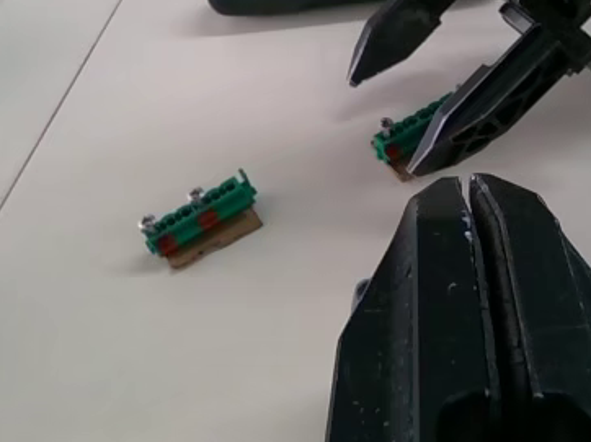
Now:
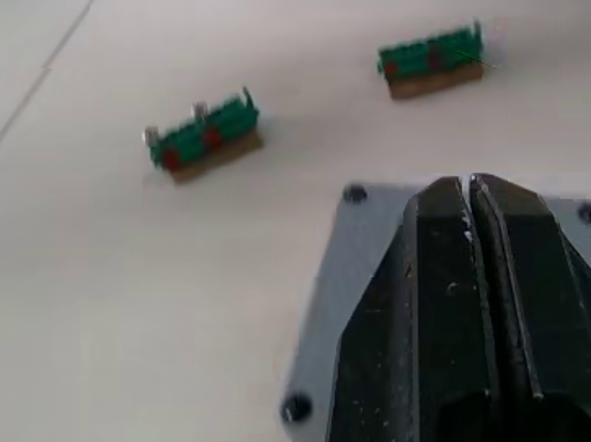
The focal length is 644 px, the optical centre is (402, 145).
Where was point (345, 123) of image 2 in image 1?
[344, 199]
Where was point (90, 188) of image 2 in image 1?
[86, 278]
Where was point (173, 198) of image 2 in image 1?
[170, 286]
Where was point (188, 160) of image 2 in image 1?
[184, 246]
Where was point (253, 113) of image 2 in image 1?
[250, 193]
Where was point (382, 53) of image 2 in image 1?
[384, 129]
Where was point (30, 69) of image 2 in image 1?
[16, 151]
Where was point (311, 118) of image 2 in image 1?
[309, 195]
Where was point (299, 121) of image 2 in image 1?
[298, 199]
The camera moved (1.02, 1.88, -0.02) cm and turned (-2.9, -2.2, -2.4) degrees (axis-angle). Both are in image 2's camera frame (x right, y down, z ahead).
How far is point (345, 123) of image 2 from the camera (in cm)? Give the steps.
Match in image 1: (344, 199)
Lens distortion: small
With the camera's turn undone = (344, 199) rotated by (2.9, 2.2, 2.4) degrees = (367, 164)
Parallax in y = 164 - 123 = 41 px
Pixels from centre = 164 - 145 = 19 px
Depth = (focal length · move down - pixels from centre · move ahead) / parallax = (644 · 1.88 - 19 · (-0.02)) / 41 = (1210.72 - (-0.38)) / 41 = 1211.1 / 41 = 29.5 cm
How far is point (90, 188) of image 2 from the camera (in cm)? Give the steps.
Match in image 1: (86, 278)
Lens distortion: small
With the camera's turn undone = (86, 278) rotated by (2.9, 2.2, 2.4) degrees = (114, 230)
Parallax in y = 230 - 188 = 42 px
Pixels from centre = 230 - 145 = 85 px
Depth = (focal length · move down - pixels from centre · move ahead) / parallax = (644 · 1.88 - 85 · (-0.02)) / 42 = (1210.72 - (-1.7)) / 42 = 1212.42 / 42 = 28.9 cm
